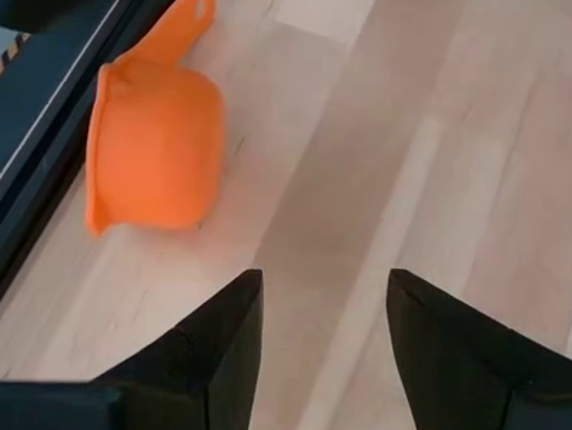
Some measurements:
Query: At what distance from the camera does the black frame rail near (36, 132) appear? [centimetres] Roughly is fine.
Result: Somewhere near 22cm.
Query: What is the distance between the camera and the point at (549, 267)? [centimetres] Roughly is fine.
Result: It's 21cm away.
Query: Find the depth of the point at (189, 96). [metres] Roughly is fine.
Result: The depth is 0.18m.
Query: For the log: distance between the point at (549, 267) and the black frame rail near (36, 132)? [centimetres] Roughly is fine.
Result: Straight line: 25cm.
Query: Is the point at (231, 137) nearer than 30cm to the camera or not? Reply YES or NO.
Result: YES
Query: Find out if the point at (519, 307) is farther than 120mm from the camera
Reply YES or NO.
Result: YES
